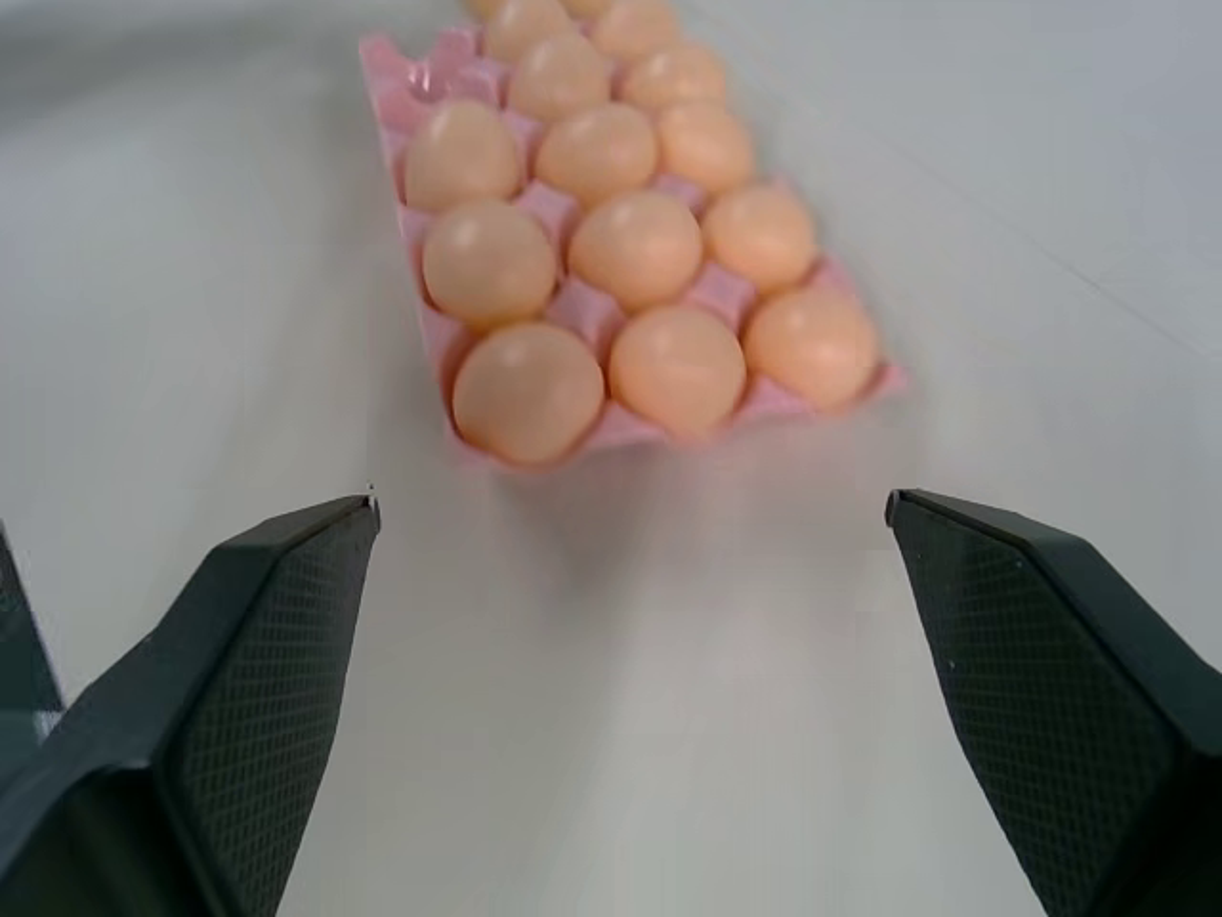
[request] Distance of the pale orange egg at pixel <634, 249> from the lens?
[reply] Somewhere near 8.5 inches.
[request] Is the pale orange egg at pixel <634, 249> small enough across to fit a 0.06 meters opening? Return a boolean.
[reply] true
